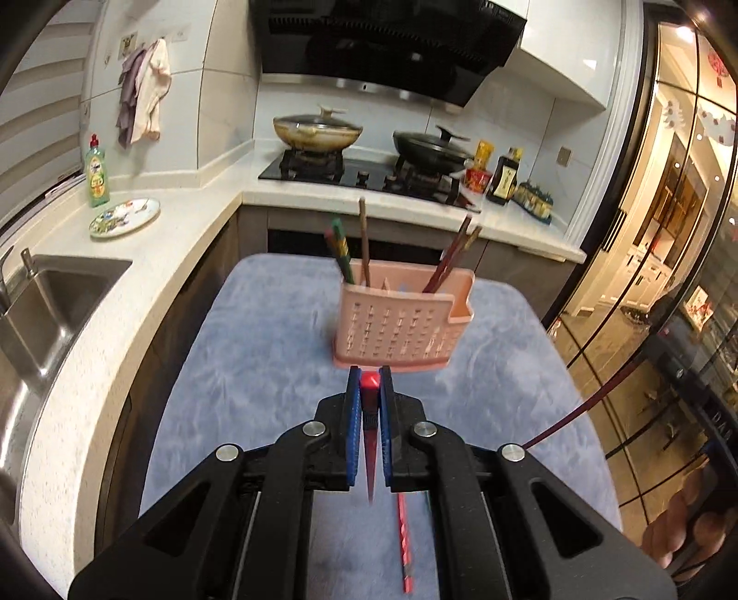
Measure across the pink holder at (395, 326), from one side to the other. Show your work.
Real size ≈ 15.6 cm
Edge pixels: (399, 370), (409, 264)
Size in pixels = sqrt((409 - 399)^2 + (370 - 264)^2) = 106 px
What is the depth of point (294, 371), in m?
0.38
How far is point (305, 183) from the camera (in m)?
0.80
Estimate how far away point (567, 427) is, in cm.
35.8
